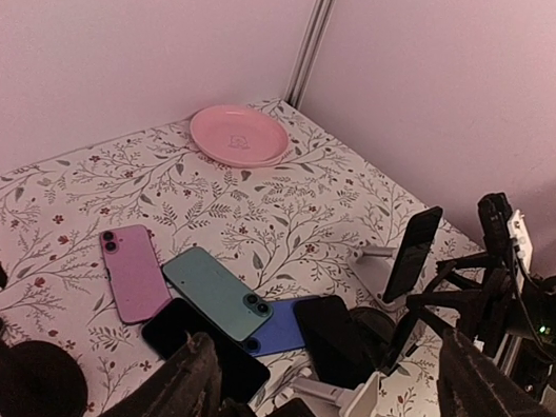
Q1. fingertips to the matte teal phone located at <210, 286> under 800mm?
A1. Yes

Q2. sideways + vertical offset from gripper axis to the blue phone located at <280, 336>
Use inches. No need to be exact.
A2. 2in left / 11in down

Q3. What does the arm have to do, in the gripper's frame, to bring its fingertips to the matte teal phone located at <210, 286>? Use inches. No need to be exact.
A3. 6in left / 9in down / 10in forward

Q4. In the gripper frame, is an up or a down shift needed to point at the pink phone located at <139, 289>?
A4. Down

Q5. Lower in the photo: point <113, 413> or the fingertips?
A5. Point <113, 413>

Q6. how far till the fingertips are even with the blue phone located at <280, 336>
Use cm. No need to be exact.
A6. 22cm

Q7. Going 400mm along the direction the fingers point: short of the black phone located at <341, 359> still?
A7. No

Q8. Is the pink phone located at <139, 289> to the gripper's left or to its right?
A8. Left

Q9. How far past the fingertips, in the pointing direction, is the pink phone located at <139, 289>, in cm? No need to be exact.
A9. 22cm

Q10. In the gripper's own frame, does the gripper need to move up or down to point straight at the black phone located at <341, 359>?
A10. Down

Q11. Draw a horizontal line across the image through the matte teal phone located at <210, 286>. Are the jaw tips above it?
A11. No

